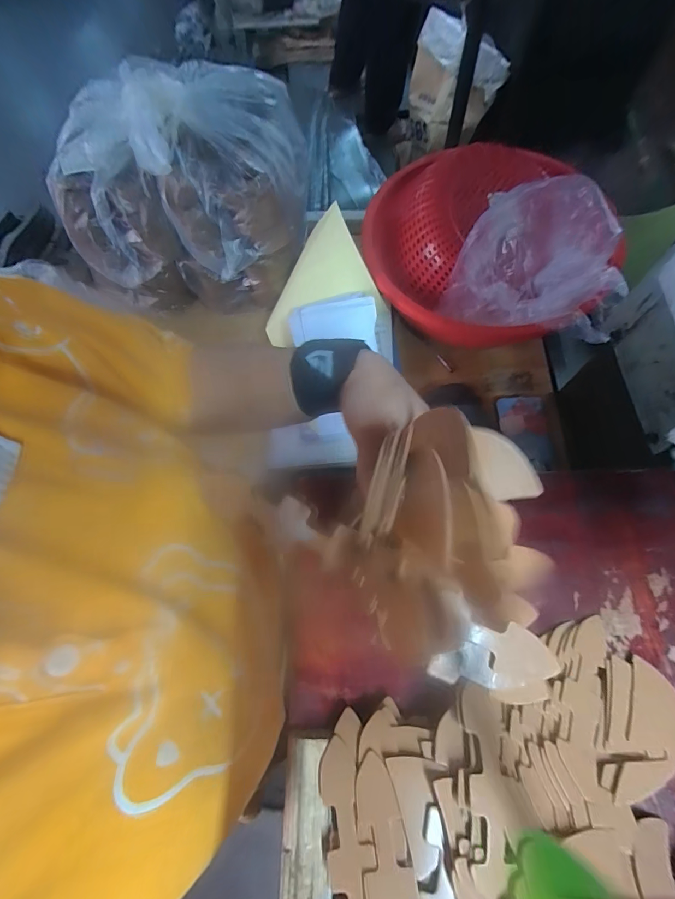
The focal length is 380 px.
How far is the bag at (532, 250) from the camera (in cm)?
52.6
